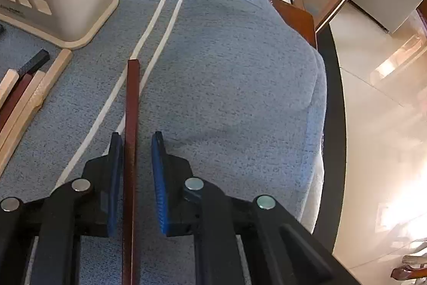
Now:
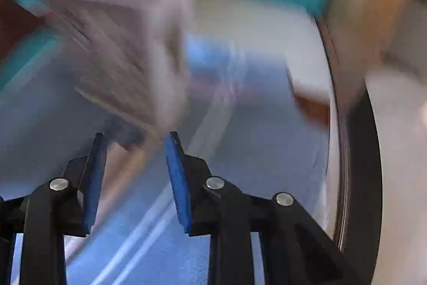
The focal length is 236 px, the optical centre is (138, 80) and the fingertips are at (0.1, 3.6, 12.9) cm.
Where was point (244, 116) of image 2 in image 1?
[203, 18]
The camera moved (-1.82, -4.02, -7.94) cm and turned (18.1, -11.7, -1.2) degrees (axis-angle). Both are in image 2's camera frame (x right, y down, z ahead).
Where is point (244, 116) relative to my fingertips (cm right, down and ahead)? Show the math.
In image 1: (203, 18)
Lens distortion: too large to triangulate
Depth by eye ≈ 20.8 cm
Right of the camera ≈ 10.2 cm
Down from the camera ≈ 3.4 cm
From the fingertips = (right, down, depth) - fingertips = (10.2, 3.4, 20.8) - (0.1, 3.6, 12.9) = (10.1, -0.2, 7.9) cm
Would the fingertips close on that exact spot? no
